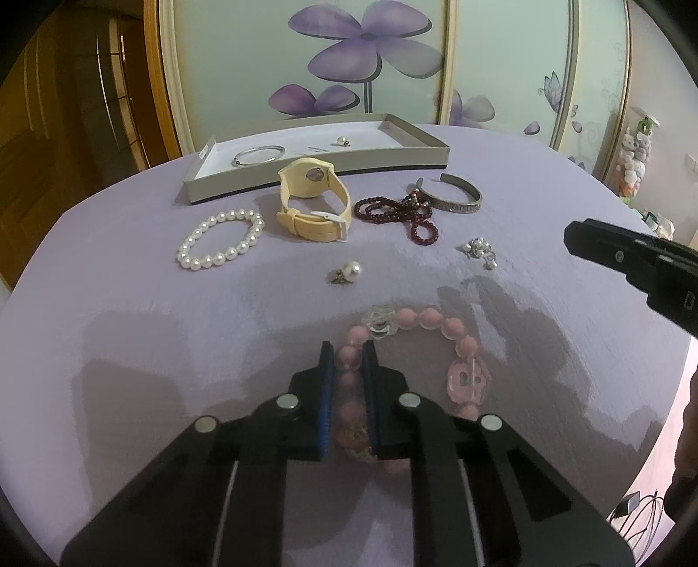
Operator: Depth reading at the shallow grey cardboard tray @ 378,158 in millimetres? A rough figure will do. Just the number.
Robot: 260
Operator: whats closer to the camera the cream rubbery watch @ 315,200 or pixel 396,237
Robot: pixel 396,237
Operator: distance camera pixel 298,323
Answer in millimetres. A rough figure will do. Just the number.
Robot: 145
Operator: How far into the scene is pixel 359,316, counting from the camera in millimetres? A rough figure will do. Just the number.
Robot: 148
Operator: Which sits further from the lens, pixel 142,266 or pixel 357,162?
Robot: pixel 357,162
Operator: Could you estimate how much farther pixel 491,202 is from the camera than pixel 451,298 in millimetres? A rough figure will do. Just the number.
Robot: 84
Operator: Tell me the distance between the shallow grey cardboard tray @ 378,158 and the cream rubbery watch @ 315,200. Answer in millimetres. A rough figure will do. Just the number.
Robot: 89
